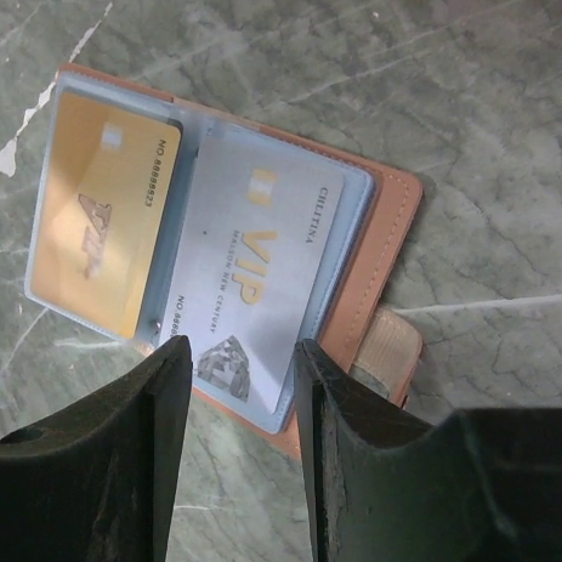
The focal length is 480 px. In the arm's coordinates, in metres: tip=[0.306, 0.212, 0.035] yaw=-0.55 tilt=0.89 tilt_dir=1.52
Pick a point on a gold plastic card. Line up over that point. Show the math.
Gold plastic card: at (102, 231)
Spot straight below the gripper: (273, 333)
Error right in the image ~ -0.072 m
Error up in the image ~ 0.033 m
Image right, in the arm's axes = (cos(yaw), sin(yaw)) = (cos(-0.55), sin(-0.55)) = (0.853, -0.523)
Image up, in the arm's axes = (-sin(yaw), cos(yaw)) = (0.523, 0.853)
Move = error right * image right + error up * image up = -0.072 * (0.853, -0.523) + 0.033 * (0.523, 0.853) = (-0.044, 0.066) m
New position = tip + move = (0.306, 0.212) + (-0.044, 0.066) = (0.262, 0.278) m
Distance to move = sqrt((-0.044)**2 + 0.066**2) = 0.079 m
Lined up before moving (within 0.02 m)? 0.079 >= 0.02, so no
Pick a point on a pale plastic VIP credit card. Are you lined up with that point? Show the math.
Pale plastic VIP credit card: at (262, 261)
Spot straight below the gripper: (273, 333)
Error right in the image ~ -0.003 m
Error up in the image ~ 0.024 m
Image right, in the arm's axes = (cos(yaw), sin(yaw)) = (cos(-0.55), sin(-0.55)) = (0.853, -0.523)
Image up, in the arm's axes = (-sin(yaw), cos(yaw)) = (0.523, 0.853)
Move = error right * image right + error up * image up = -0.003 * (0.853, -0.523) + 0.024 * (0.523, 0.853) = (0.010, 0.022) m
New position = tip + move = (0.306, 0.212) + (0.010, 0.022) = (0.316, 0.234) m
Distance to move = sqrt(0.010**2 + 0.022**2) = 0.024 m
Lined up (within 0.02 m)? 0.024 >= 0.02, so no
